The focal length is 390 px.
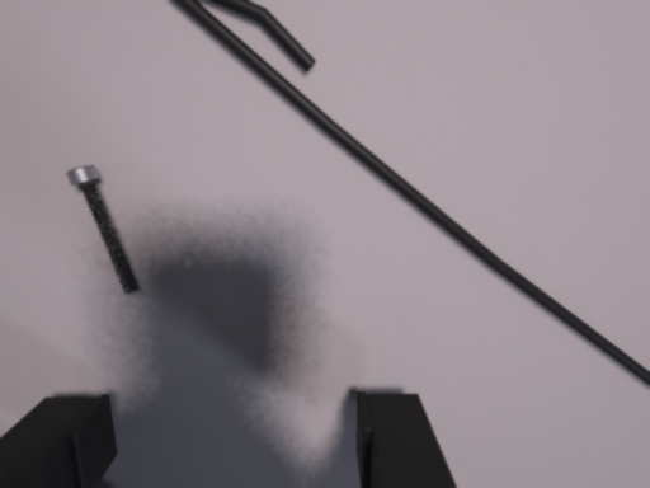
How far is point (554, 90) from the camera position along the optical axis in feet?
0.314

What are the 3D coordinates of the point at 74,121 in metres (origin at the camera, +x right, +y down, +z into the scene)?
(-0.059, -0.029, 0.092)

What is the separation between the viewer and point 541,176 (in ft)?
0.330

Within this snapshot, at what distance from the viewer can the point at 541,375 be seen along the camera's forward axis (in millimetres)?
114

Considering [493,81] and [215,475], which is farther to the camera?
[215,475]

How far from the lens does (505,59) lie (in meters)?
0.094

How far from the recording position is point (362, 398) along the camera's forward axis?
0.101 m

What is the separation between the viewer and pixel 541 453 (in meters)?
0.120

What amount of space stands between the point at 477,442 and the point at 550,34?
0.369ft

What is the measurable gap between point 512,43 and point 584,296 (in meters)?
0.070

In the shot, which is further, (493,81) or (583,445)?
(583,445)

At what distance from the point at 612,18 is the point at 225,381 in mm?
134

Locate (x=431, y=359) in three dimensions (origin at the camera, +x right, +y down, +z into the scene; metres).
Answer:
(0.030, 0.033, 0.111)

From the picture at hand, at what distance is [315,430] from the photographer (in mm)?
115

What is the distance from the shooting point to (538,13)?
0.092m

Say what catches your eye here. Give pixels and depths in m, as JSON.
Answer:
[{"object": "bolt", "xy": [104, 225], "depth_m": 0.094}]

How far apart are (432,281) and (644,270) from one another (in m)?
0.059
